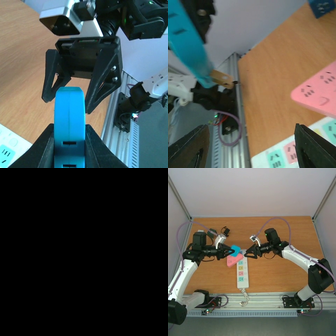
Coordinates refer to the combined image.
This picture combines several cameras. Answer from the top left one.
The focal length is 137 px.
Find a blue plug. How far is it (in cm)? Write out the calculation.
Pixel: (69, 119)
Endpoints: (54, 127), (85, 127)
Apparent size = 85 - 54 = 31 px
Real size ≈ 1.7 cm
Depth = focal length × real size / apparent size = 137 × 1.7 / 31 = 7.5 cm
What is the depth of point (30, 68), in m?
0.487
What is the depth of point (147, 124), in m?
0.603
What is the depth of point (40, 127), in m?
0.371
